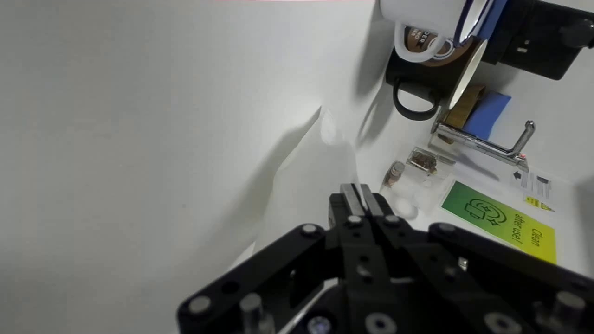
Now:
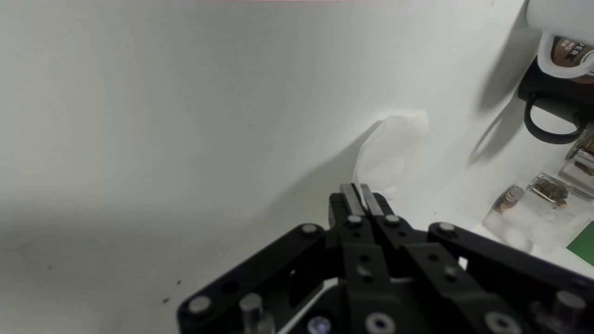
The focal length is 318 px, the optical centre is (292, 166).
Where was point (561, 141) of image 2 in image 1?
[424, 117]
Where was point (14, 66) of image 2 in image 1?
out of view
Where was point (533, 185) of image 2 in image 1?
[411, 159]
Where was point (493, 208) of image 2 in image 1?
[384, 183]
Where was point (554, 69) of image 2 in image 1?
[408, 55]
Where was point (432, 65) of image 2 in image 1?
[306, 56]
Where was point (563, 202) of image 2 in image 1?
[434, 169]
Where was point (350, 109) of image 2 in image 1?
[231, 106]
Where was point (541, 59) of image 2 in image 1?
[398, 46]
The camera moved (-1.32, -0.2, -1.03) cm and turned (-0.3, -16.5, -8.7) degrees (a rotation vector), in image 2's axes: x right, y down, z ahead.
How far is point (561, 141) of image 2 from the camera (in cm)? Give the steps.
In image 1: (424, 117)
Lens distortion: small
With the camera's turn undone = (424, 117) rotated by (0.3, 16.5, 8.7) degrees = (558, 138)
Disparity in x = 558 - 561 = -3 px, too small to triangulate
Depth by eye: about 33.6 cm
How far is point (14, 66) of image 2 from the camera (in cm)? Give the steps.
In image 1: out of view, so can't triangulate
Depth by eye: about 10.6 cm
